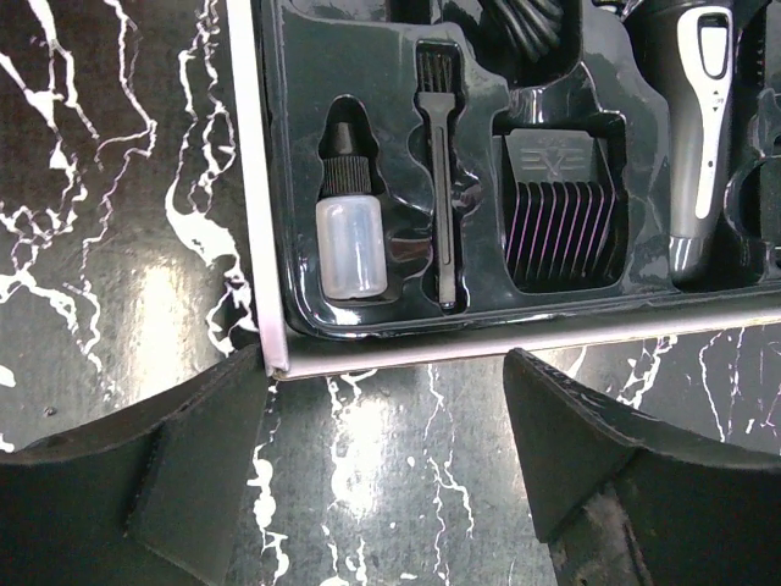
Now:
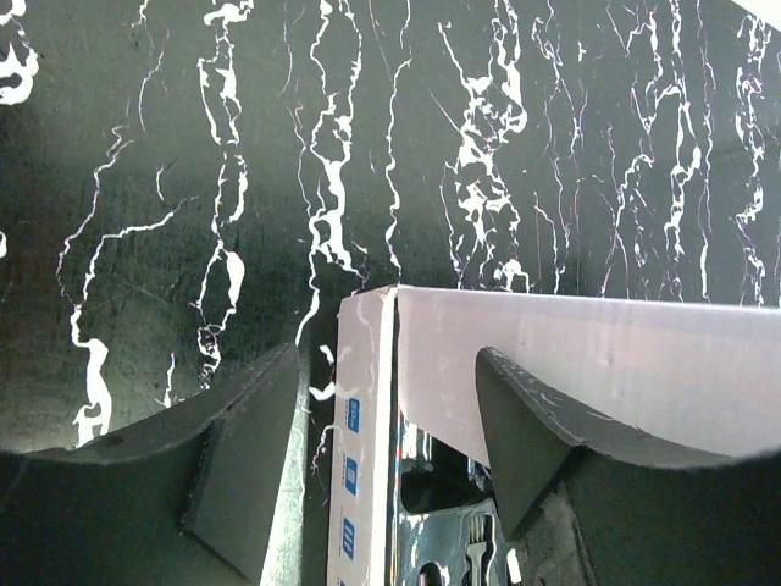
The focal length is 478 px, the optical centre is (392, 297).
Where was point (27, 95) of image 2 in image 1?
out of view
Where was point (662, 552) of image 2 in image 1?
on the gripper
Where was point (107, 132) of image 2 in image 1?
out of view
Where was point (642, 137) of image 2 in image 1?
out of view
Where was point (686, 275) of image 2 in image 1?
out of view
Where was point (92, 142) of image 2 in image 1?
out of view
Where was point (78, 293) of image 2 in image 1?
out of view
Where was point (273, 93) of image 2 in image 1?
out of view
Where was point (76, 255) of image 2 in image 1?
out of view
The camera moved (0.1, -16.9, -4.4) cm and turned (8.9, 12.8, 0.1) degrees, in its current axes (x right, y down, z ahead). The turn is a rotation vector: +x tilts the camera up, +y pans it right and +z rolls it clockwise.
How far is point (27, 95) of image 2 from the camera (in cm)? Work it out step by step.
Same point in image 1: out of view, so can't triangulate
Depth by eye ≈ 20.7 cm
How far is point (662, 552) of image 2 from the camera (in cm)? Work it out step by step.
Same point in image 1: it moves with the camera, so can't triangulate
Depth by eye ≈ 5.5 cm
